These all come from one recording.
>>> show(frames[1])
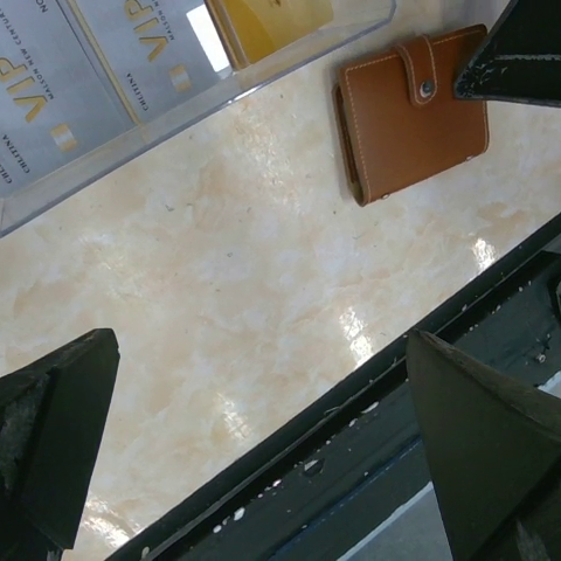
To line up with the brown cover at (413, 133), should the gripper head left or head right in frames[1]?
Right.

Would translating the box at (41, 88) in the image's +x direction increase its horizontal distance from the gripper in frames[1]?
No.

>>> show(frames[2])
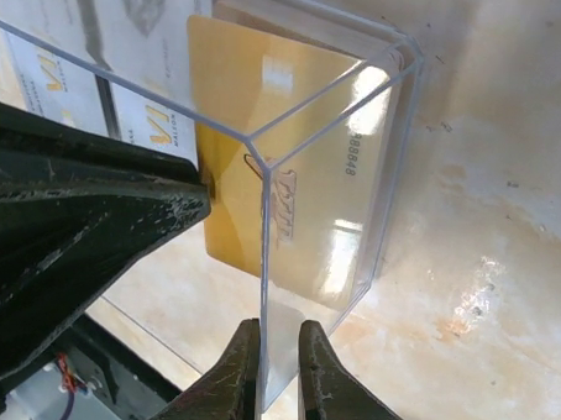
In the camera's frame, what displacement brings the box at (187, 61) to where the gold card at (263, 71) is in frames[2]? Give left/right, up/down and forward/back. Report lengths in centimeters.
Right 2.5 cm, down 1.1 cm, back 2.3 cm.

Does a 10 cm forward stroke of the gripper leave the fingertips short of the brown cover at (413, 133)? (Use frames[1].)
Yes.

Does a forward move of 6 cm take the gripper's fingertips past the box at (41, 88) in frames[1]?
No.

